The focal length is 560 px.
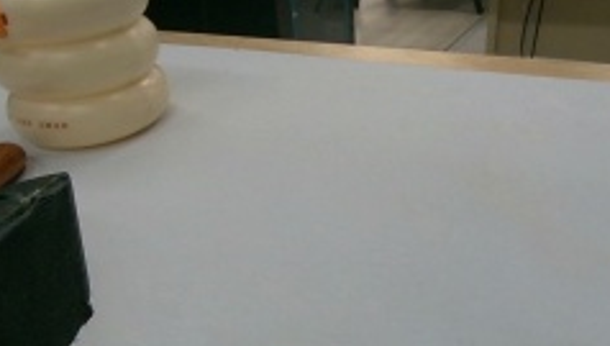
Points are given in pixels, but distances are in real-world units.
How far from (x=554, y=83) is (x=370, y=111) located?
0.133 m

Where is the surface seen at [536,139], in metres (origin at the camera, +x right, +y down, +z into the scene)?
(0.131, -0.019, 0.312)

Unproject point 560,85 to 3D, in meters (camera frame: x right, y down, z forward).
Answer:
(0.173, -0.059, 0.377)

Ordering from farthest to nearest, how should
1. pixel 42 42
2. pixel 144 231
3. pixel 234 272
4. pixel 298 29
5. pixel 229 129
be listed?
1. pixel 298 29
2. pixel 229 129
3. pixel 42 42
4. pixel 144 231
5. pixel 234 272

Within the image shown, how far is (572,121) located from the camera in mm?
327

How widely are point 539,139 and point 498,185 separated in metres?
0.060

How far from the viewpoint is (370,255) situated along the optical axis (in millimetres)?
232

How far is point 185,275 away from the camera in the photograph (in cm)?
23.2

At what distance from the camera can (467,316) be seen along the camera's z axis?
19.5 centimetres

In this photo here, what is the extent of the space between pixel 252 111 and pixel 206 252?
16.1 cm

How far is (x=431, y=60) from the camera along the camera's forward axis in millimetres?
506

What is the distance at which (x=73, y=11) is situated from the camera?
313mm

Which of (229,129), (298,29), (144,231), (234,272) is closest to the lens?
(234,272)

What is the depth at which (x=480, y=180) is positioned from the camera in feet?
0.907

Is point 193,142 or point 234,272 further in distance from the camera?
point 193,142

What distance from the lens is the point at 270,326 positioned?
0.201 meters

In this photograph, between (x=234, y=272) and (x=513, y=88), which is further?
(x=513, y=88)

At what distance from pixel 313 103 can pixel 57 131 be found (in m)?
0.164

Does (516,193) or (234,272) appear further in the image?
(516,193)

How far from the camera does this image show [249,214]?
269 millimetres

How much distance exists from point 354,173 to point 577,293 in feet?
0.423

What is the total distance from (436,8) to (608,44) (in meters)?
2.251

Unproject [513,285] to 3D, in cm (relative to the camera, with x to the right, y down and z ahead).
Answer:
(7.9, 4.3, 20.7)
